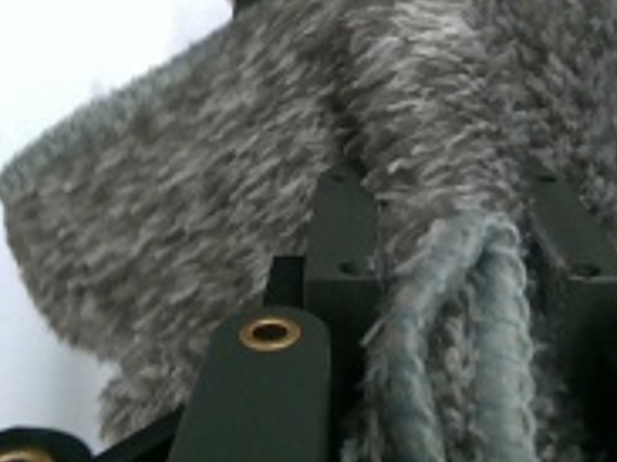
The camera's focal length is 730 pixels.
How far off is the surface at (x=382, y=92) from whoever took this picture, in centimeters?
The camera is 9.5 centimeters from the surface at (x=382, y=92).
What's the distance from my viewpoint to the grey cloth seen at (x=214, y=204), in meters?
It's roughly 0.108 meters from the lens.
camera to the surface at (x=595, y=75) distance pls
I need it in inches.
4.2 inches, roughly.
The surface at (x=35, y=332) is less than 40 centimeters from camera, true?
yes
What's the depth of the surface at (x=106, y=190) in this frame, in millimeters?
It's roughly 117 millimeters from the lens.
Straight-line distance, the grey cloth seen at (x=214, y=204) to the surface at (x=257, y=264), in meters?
Close to 0.014 meters.
